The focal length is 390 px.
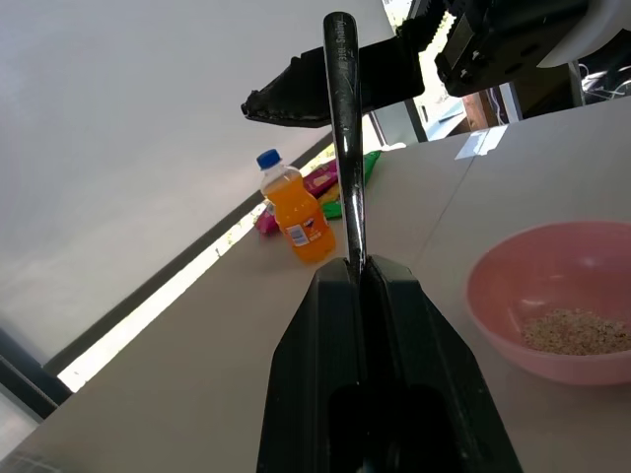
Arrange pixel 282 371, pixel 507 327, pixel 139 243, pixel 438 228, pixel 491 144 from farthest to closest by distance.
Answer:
pixel 139 243
pixel 491 144
pixel 438 228
pixel 507 327
pixel 282 371

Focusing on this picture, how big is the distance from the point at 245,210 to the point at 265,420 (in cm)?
85.9

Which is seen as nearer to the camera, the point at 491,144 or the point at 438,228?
the point at 438,228

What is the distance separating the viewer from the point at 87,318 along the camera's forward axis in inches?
26.55

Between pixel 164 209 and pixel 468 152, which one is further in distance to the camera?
pixel 164 209

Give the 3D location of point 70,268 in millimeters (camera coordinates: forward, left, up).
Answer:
(659, 419, -49)

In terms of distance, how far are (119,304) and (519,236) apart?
0.67 metres

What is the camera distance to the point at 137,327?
73.1cm

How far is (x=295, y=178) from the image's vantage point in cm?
50.2

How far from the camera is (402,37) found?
162 mm

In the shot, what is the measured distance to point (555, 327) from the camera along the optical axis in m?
0.28

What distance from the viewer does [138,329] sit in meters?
0.73

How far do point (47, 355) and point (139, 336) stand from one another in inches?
7.80

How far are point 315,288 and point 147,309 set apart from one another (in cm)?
75.3

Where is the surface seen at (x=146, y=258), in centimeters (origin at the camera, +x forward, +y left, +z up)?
(74.9, 32.6, -3.7)

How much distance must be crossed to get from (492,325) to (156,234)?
0.66 meters

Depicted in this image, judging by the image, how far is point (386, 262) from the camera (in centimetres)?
8.6

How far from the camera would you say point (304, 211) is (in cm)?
51.0

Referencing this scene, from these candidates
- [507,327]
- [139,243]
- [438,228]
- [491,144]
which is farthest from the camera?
[139,243]

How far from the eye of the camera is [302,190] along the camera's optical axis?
1.672ft

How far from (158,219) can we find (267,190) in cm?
36.5

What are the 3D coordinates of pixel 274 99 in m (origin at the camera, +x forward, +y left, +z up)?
(0.171, 0.018, 0.062)
